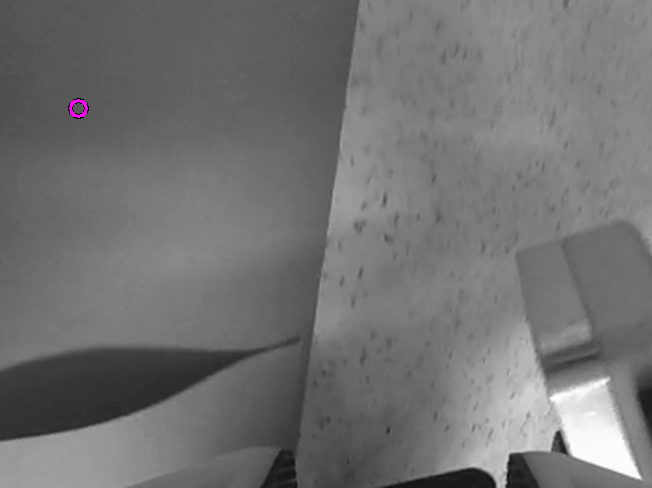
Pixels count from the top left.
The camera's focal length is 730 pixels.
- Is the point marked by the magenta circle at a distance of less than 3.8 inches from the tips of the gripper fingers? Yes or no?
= Yes
